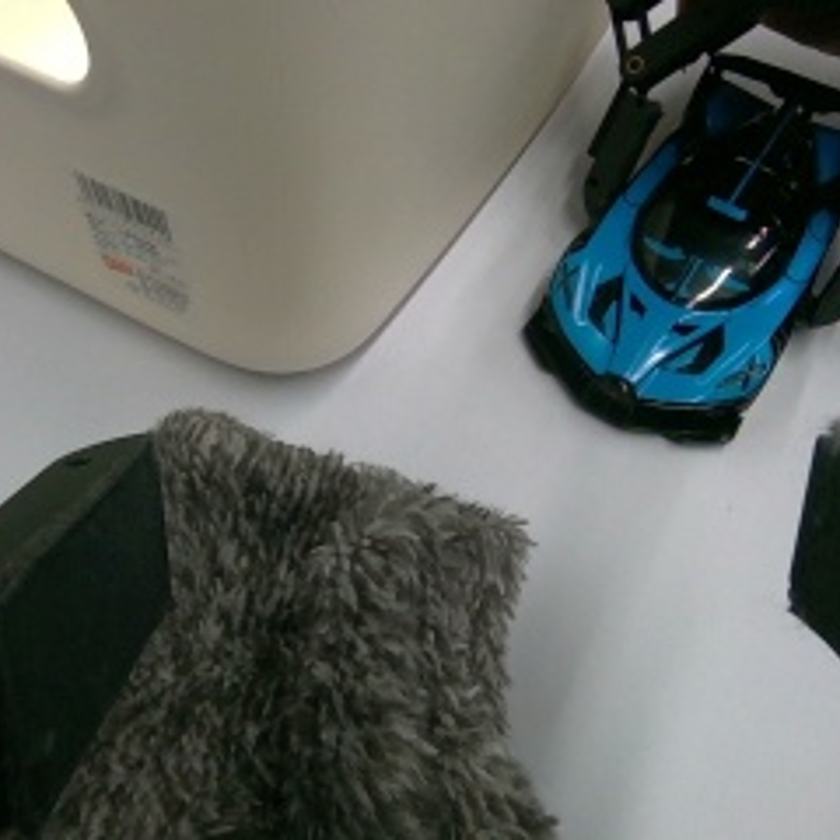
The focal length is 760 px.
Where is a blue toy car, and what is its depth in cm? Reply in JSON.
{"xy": [677, 288], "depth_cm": 21.7}
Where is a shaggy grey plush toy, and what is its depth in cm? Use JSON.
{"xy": [306, 722], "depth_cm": 10.2}
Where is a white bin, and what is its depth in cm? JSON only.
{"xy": [229, 159], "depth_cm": 14.1}
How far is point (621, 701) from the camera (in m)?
0.175
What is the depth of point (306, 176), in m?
0.147
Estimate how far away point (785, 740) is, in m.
0.173
